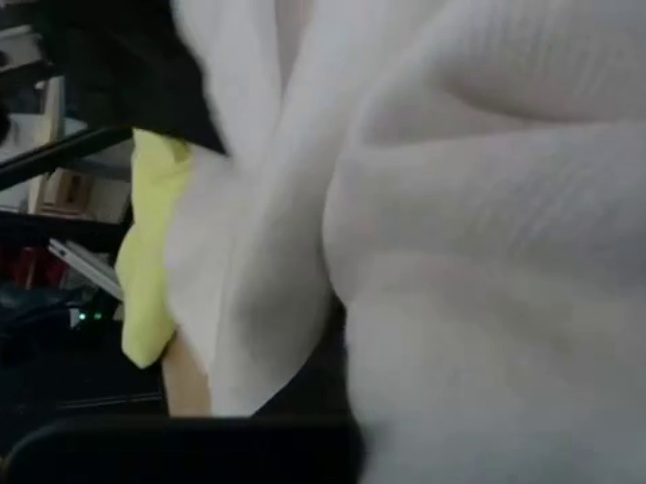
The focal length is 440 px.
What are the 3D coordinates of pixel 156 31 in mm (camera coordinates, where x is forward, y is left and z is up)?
(148, 56, 71)

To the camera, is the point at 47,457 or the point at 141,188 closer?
the point at 47,457

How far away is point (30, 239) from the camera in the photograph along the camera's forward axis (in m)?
0.537

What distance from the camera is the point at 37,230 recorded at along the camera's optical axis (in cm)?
53.6

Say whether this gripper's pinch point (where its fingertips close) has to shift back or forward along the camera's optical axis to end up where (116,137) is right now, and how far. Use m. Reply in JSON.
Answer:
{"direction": "forward", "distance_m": 0.374}

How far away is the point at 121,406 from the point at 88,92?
2512mm

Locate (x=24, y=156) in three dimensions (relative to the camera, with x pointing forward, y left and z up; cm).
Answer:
(45.1, 30.1, 8.6)

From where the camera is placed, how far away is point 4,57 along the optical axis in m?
0.150

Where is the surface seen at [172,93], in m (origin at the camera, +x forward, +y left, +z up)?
(0.149, 0.050, 0.050)

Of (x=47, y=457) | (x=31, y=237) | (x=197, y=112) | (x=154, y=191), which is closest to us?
(x=47, y=457)

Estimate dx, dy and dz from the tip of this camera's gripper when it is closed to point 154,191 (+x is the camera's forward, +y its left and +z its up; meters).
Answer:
(0.296, 0.168, 0.065)

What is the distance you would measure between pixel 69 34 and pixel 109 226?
0.479 m

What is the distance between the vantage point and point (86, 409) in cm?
219.0

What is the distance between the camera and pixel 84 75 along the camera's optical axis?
0.515 ft

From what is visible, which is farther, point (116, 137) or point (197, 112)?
point (116, 137)

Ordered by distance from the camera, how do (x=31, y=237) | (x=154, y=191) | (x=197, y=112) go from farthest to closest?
(x=31, y=237)
(x=154, y=191)
(x=197, y=112)

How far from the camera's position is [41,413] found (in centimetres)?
206.7

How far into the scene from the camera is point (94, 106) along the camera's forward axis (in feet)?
0.545

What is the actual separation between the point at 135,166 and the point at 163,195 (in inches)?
2.66

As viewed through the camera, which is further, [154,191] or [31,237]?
[31,237]

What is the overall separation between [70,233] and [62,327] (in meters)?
0.244

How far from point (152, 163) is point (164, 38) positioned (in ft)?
0.897

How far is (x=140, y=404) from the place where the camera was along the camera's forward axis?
7.701ft

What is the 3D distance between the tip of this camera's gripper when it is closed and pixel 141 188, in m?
0.370

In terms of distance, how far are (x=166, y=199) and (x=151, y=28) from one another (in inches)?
10.23

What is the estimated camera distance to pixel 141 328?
45.1 cm
